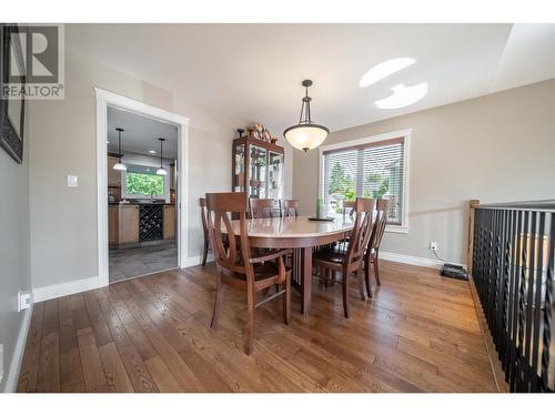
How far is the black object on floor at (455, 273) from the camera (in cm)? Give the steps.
Edges: (440, 270), (468, 275)
True size ≈ 36.0 cm
Apparent size = √((468 - 440)² + (275 - 270)²) = 28 px
Focal length ≈ 210 px
Distance = focal length · true size / apparent size = 210 · 36.0 / 28 = 270.0 cm
